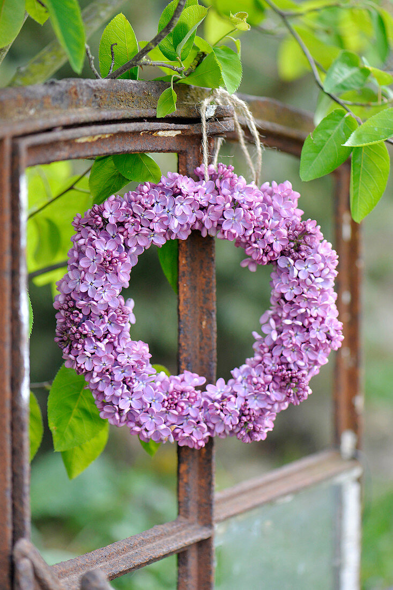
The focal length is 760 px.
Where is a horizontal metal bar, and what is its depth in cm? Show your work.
Location: (192, 531)
Edge pixels: (62, 580), (355, 460)
Apparent size = √((355 - 62)² + (580 - 460)²) = 317 px
Actual size ≈ 30.4 cm
Distance from the camera = focal length × actual size / apparent size = 760 × 30.4 / 317 = 72.9 cm
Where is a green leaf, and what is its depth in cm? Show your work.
Location: (72, 411)
Edge pixels: (63, 364), (76, 446)
Apparent size = √((76 - 63)² + (446 - 364)²) = 83 px
Actual size ≈ 7.4 cm
Distance from the camera = focal length × actual size / apparent size = 760 × 7.4 / 83 = 67.8 cm
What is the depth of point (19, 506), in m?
0.582
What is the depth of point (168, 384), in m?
0.675
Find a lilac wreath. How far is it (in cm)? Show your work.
Location: (281, 324)
Edge pixels: (64, 353), (335, 260)
Apparent size = √((335 - 64)² + (353 - 260)²) = 287 px
Actual size ≈ 25.3 cm
Distance from the camera = focal length × actual size / apparent size = 760 × 25.3 / 287 = 67.0 cm
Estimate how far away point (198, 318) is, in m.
0.724
